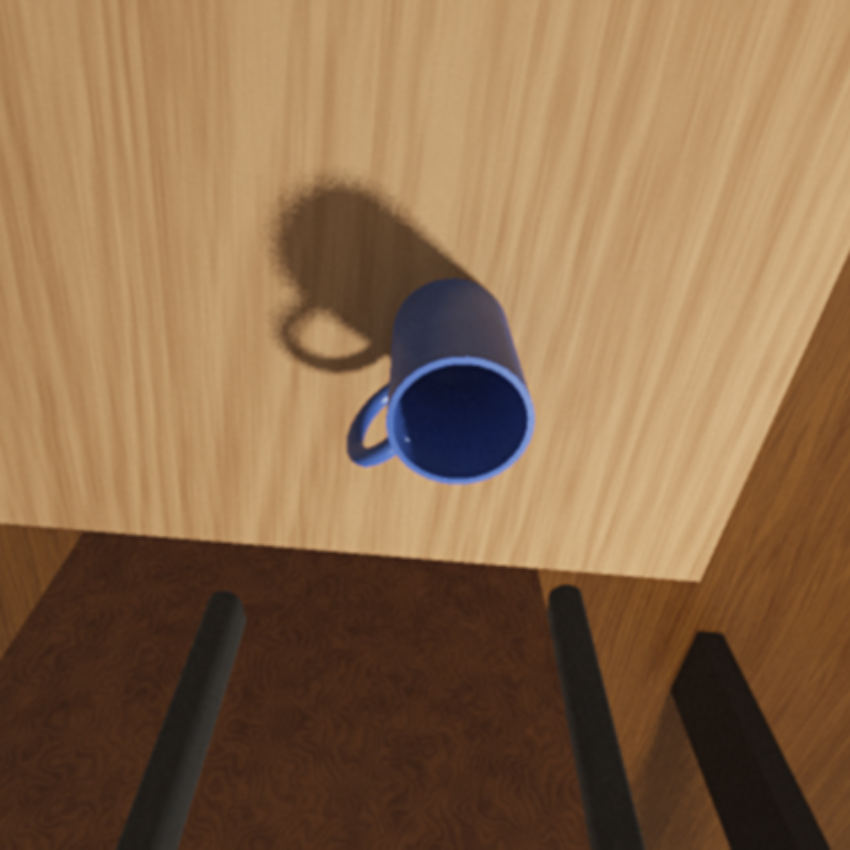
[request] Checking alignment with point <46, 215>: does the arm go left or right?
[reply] Left
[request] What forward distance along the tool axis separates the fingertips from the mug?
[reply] 24.7 cm
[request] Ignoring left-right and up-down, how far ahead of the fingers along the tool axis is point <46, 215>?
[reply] 27.2 cm
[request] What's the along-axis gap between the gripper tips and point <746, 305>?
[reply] 28.0 cm
